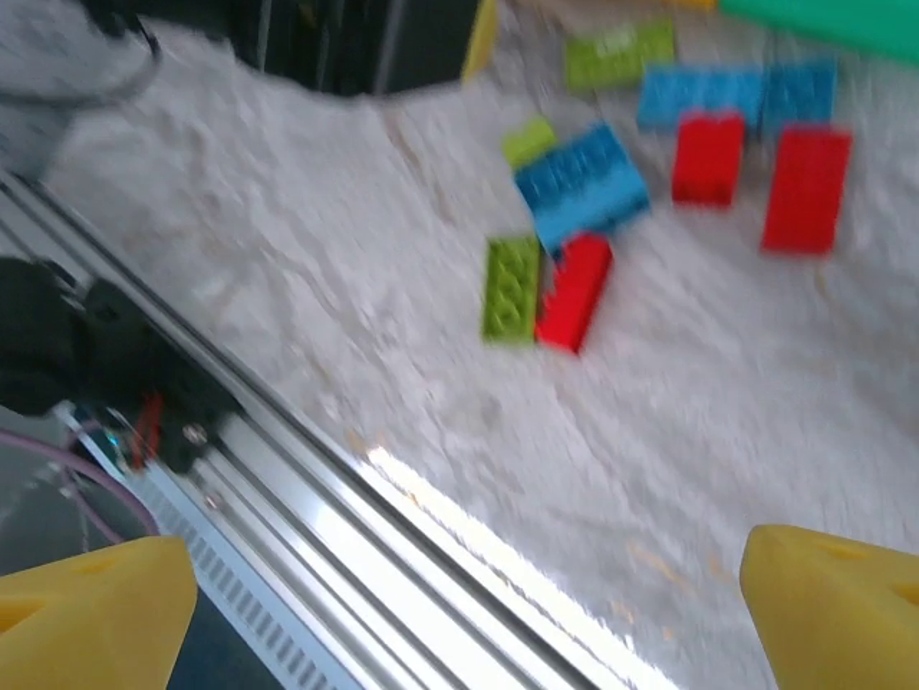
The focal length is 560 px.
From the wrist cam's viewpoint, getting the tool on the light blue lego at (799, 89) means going up.
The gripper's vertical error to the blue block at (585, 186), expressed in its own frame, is 18 mm up.
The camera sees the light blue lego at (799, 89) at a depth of 289 mm.
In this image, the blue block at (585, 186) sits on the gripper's right.
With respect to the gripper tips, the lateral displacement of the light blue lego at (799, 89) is 176 mm right.
